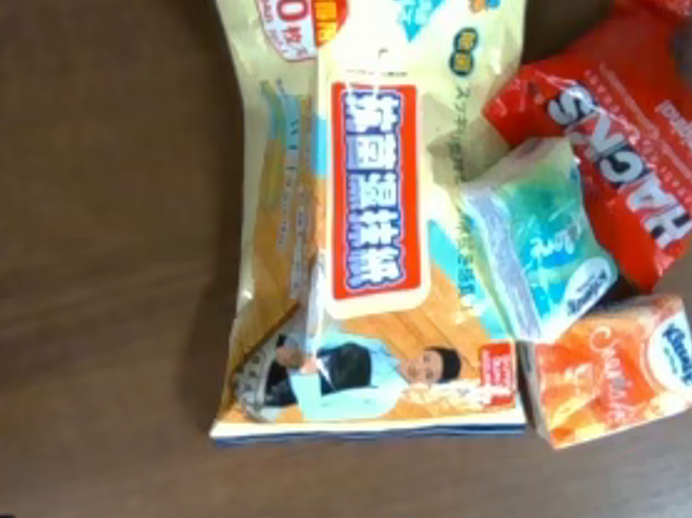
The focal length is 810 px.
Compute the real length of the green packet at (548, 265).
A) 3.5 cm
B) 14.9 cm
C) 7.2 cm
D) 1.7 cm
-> C
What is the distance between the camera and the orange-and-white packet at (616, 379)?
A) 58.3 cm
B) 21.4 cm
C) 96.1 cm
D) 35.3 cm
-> D
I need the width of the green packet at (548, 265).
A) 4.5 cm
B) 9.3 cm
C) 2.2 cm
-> A
